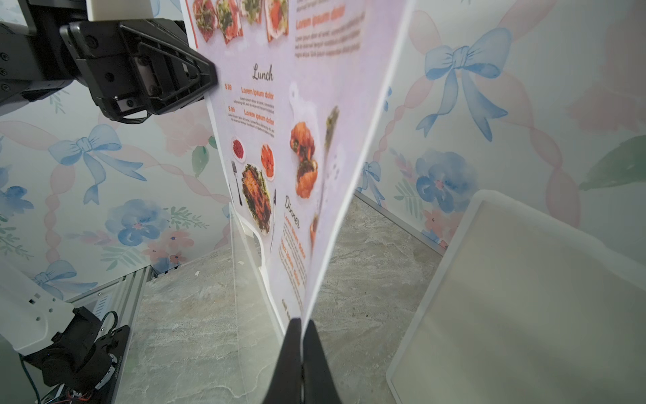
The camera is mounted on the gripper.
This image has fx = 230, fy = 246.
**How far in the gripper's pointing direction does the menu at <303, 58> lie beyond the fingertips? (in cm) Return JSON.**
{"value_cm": 4.6}

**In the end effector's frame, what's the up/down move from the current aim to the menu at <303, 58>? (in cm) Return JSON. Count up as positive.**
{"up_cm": 9.6}

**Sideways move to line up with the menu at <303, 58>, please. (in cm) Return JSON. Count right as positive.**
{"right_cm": -0.3}

